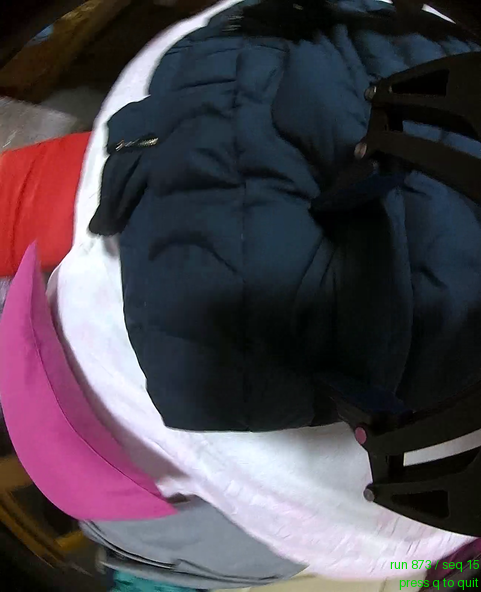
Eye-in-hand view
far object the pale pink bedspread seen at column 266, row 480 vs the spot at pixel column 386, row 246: pale pink bedspread seen at column 266, row 480
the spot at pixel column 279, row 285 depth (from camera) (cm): 10.8
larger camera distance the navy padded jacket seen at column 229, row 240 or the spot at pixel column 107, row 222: spot at pixel column 107, row 222
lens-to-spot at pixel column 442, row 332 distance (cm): 8.6
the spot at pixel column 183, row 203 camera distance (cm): 14.0
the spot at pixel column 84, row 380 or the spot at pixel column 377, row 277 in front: spot at pixel column 377, row 277
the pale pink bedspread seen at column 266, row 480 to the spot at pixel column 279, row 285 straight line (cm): 20.0
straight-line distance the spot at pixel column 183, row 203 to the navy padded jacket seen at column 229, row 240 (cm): 5.2
